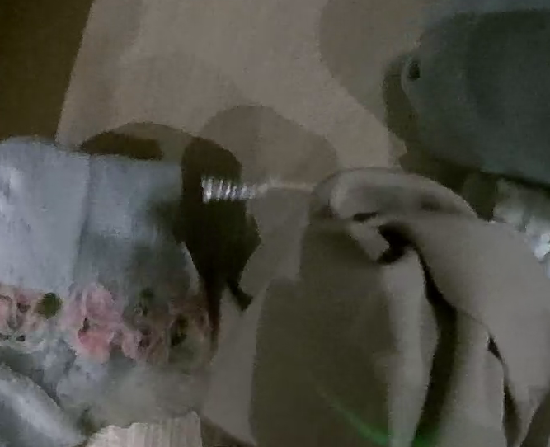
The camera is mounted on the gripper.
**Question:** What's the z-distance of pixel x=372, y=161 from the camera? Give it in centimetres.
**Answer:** Roughly 13 cm from the viewpoint.

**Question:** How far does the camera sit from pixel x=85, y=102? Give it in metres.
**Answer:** Estimated at 0.13 m.

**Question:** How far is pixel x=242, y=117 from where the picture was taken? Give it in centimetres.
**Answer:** I'd say 13 cm.

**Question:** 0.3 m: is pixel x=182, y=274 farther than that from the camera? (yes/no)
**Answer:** No.

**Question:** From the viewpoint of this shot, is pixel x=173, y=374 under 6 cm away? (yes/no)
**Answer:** No.

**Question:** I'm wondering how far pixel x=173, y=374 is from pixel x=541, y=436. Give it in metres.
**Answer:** Estimated: 0.09 m.

